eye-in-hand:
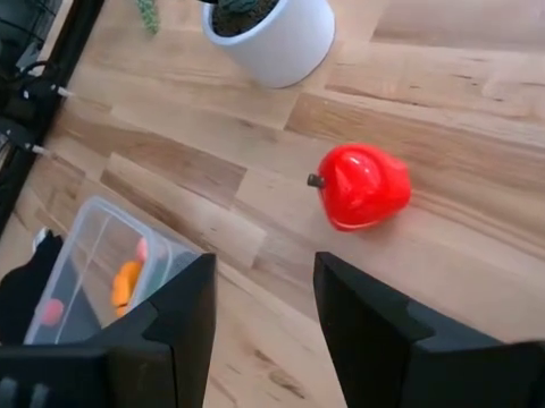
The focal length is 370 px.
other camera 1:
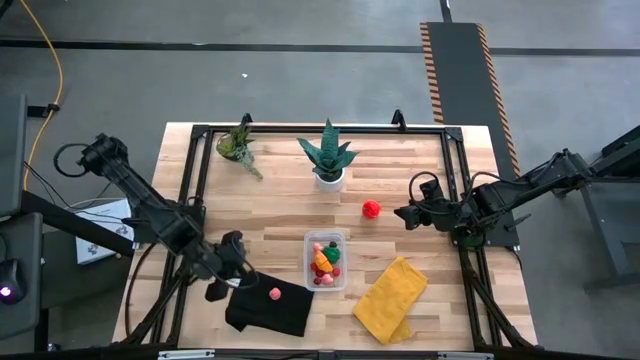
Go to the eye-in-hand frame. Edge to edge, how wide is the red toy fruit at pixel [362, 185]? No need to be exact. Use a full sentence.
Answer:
The true width of the red toy fruit at pixel [362, 185] is 6 centimeters.
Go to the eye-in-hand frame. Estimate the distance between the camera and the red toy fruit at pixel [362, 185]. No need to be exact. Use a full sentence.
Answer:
The red toy fruit at pixel [362, 185] has a depth from the camera of 23 centimeters.
